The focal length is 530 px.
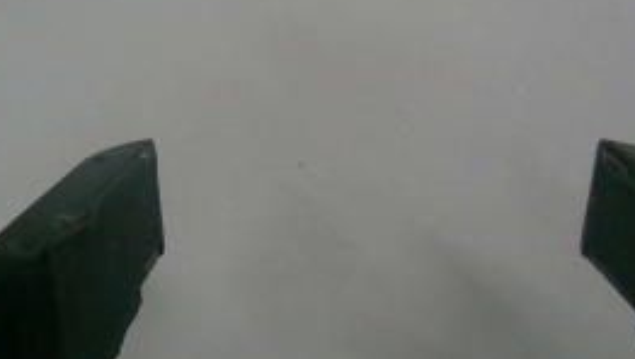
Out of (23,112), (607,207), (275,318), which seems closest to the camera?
(607,207)

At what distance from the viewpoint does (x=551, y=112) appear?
156 mm

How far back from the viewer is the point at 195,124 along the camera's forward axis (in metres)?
0.148

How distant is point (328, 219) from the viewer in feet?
0.451

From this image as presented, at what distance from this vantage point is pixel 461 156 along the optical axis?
148 mm

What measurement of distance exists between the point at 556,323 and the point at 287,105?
0.296 feet

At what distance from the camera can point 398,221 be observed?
138mm

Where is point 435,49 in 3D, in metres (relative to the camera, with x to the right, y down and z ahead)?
(0.037, -0.041, 0.164)

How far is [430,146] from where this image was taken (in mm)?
149

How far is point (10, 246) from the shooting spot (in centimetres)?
6.4

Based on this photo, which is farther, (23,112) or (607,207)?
(23,112)

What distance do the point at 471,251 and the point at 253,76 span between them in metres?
0.079

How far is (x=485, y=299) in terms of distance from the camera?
13.1cm

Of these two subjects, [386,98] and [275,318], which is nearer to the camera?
[275,318]

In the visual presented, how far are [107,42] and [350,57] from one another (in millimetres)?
75

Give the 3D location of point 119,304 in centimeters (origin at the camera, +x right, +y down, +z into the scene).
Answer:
(-3.0, 1.9, 8.1)

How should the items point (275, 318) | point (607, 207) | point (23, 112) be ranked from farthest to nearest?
point (23, 112)
point (275, 318)
point (607, 207)

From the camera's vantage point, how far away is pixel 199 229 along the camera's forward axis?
0.135 metres

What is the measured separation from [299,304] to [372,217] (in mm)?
29

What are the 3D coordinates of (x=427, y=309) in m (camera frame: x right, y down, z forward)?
(0.027, 0.031, 0.129)

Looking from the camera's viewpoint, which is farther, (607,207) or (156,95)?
(156,95)

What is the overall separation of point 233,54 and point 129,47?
32 mm

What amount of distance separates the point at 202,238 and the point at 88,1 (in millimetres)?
91
